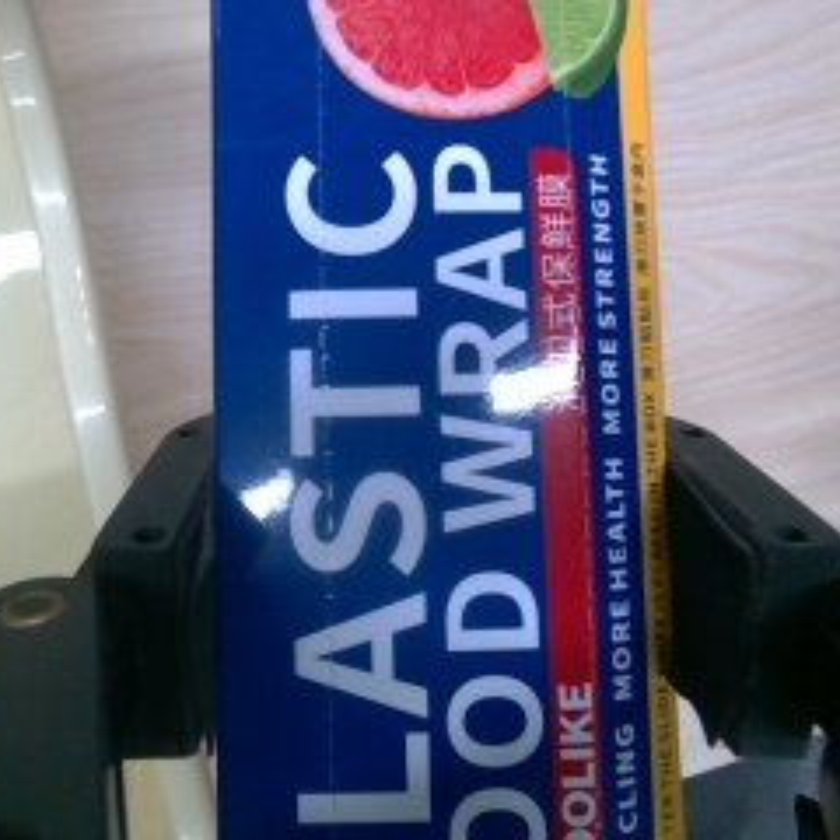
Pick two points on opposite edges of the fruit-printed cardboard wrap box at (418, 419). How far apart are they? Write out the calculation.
Actual size ≈ 5.0 cm
Edge pixels: (217, 422), (662, 416)
Size in the image = sqrt((662 - 217)^2 + (422 - 416)^2) = 445 px
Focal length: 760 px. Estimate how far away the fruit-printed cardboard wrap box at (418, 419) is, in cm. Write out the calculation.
Distance from the camera = focal length * actual size / size in the image = 760 * 5.0 / 445 = 8.5 cm
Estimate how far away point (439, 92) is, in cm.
8.7
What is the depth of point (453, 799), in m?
0.081
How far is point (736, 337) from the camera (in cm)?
37.3
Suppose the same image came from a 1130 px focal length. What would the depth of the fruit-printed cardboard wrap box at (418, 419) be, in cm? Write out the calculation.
Distance from the camera = focal length * actual size / size in the image = 1130 * 5.0 / 445 = 12.7 cm
